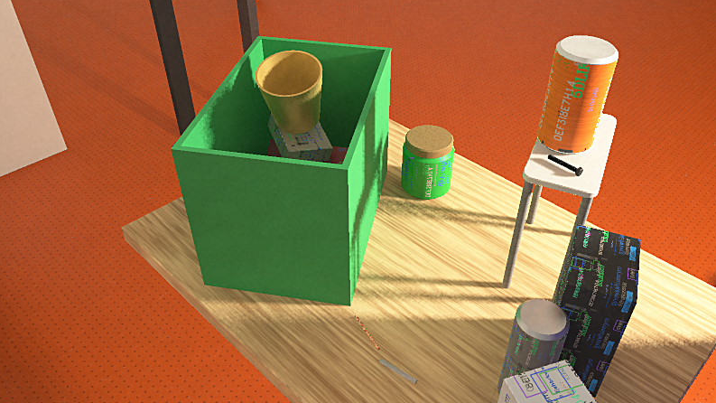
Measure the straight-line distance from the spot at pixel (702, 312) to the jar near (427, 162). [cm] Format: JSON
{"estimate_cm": 41.9}
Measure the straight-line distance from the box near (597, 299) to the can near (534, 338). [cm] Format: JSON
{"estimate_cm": 7.4}
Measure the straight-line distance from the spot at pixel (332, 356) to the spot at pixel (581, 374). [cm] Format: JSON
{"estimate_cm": 28.4}
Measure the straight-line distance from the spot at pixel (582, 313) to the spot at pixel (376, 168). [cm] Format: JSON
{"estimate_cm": 36.6}
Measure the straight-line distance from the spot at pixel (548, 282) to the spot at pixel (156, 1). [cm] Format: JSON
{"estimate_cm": 186.9}
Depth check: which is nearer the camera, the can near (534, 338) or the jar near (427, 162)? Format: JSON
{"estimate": "can"}
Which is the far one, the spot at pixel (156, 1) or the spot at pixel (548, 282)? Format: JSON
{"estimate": "spot at pixel (156, 1)"}
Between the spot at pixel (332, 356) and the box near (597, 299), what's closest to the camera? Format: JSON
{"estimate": "box near (597, 299)"}
